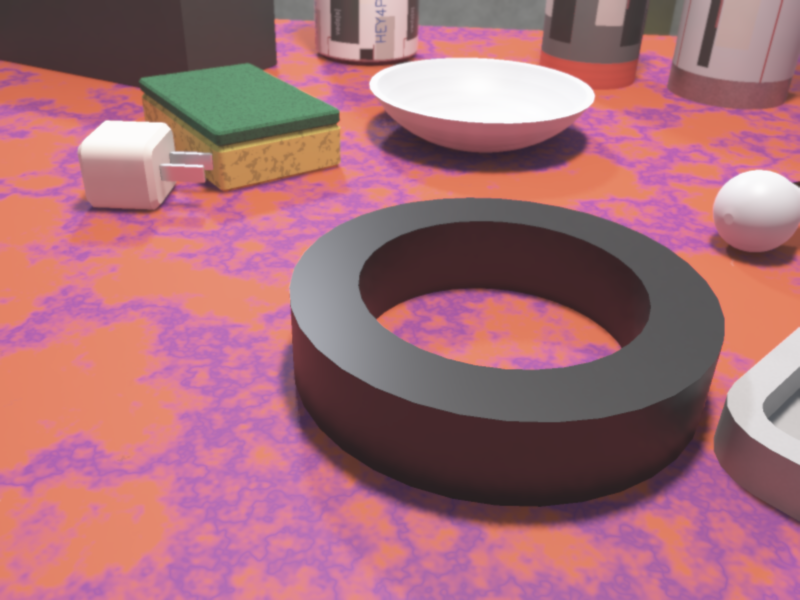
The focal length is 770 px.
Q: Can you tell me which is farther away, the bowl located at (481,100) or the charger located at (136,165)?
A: the bowl
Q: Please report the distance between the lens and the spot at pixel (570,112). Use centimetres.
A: about 33.2 cm
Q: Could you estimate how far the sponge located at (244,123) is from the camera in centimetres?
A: about 30.1 cm
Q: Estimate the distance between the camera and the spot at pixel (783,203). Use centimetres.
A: about 25.7 cm
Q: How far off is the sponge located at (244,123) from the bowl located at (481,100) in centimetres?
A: about 14.6 cm
